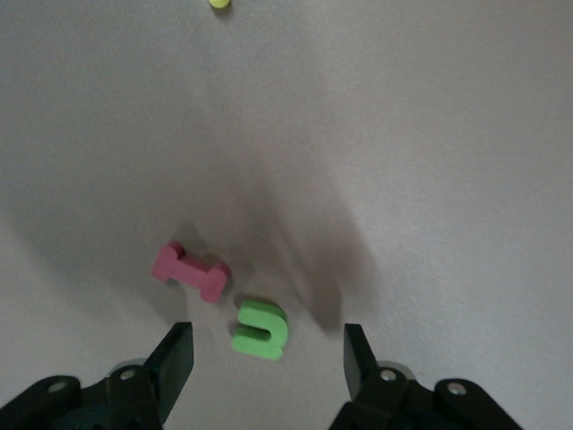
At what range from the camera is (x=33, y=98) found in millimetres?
142

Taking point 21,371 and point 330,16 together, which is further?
point 21,371

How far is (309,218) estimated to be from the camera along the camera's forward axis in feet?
0.494

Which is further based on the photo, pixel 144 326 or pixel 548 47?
pixel 144 326

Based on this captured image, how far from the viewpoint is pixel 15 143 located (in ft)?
0.480

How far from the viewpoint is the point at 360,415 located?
0.281 ft

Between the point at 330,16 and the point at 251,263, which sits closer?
the point at 330,16

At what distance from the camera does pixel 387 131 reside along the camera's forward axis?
0.467 feet

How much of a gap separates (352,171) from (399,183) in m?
0.021

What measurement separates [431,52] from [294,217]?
86 millimetres

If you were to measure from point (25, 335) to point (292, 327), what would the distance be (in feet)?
0.422

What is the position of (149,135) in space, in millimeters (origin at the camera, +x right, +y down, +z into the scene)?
(-59, -35, 144)

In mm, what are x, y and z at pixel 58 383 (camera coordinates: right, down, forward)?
(-69, 49, 103)

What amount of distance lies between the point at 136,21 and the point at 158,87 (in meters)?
0.026

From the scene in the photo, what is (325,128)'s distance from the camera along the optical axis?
0.143 meters

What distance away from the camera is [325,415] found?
17.2 cm

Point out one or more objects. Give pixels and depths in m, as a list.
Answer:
- dark red letter [191, 271]: 0.148 m

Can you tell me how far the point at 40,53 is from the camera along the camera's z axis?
0.138 metres
